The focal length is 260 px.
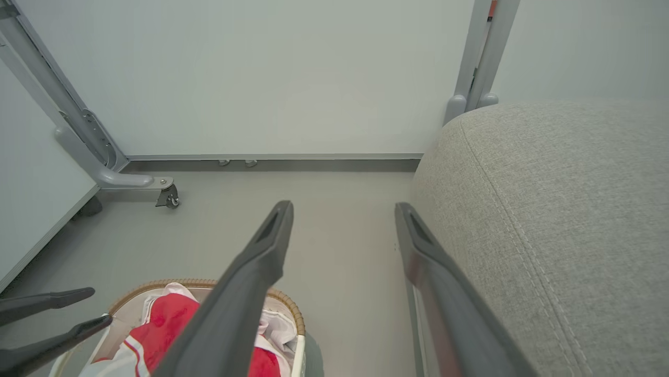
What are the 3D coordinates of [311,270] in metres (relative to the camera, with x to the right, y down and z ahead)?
(-0.046, 0.172, 0.534)

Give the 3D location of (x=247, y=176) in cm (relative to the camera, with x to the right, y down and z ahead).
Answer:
(-25.9, -3.3, 77.2)

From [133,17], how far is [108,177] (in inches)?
15.74

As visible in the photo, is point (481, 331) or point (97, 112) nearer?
point (481, 331)

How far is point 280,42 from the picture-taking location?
0.52m

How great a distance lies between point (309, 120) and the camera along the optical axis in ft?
2.08

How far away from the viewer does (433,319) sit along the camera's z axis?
0.07m

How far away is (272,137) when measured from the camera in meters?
0.68

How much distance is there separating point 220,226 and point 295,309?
392 mm

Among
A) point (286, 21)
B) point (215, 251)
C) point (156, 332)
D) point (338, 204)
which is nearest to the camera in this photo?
point (156, 332)

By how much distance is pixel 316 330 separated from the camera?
0.45m

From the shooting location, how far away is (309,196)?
0.69 metres

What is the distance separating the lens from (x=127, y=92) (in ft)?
2.04

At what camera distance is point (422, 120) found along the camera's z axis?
60.9cm

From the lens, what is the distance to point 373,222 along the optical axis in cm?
61.2

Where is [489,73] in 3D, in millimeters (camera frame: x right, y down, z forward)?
(328, -238, 527)

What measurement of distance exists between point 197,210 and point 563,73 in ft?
2.98

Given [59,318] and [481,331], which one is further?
[59,318]

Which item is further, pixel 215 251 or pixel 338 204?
pixel 338 204

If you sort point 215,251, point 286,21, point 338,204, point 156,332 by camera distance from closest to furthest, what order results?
point 156,332 → point 286,21 → point 215,251 → point 338,204

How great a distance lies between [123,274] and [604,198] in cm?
79.2

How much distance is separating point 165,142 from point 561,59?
0.96 m

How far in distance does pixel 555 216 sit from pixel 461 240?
0.07 meters
